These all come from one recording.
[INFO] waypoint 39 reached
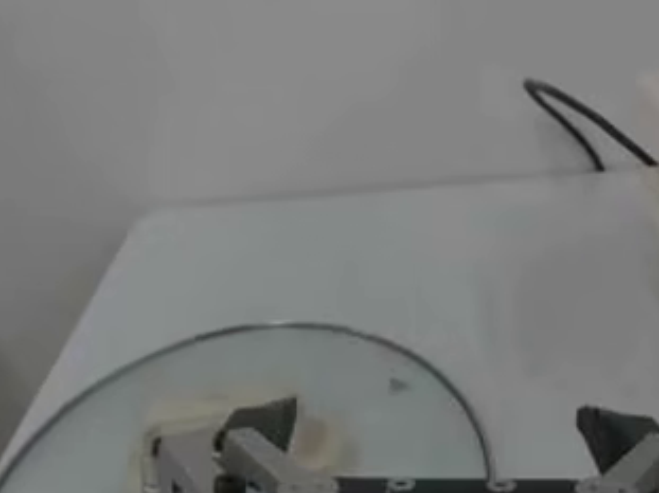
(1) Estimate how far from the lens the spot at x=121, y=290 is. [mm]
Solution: 582 mm.
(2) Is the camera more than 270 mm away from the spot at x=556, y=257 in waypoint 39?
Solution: Yes.
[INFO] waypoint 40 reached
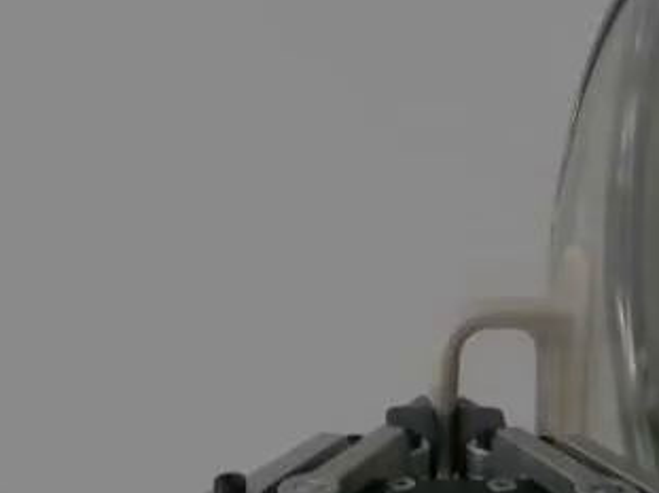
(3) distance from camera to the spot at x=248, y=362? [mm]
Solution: 497 mm.
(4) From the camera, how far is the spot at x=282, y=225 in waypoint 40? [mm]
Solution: 491 mm.
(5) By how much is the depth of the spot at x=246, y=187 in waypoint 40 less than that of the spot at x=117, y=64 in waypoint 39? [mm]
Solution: 134 mm.
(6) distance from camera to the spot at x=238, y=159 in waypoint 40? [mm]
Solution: 491 mm.
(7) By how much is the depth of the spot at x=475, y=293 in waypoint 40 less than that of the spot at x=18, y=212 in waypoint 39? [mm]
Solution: 215 mm.
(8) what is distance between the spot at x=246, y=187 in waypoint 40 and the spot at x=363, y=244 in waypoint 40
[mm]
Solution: 90 mm.
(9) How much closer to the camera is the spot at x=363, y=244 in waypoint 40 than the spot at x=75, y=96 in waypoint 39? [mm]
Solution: 152 mm.
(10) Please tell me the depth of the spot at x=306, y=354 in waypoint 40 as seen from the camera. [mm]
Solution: 494 mm.
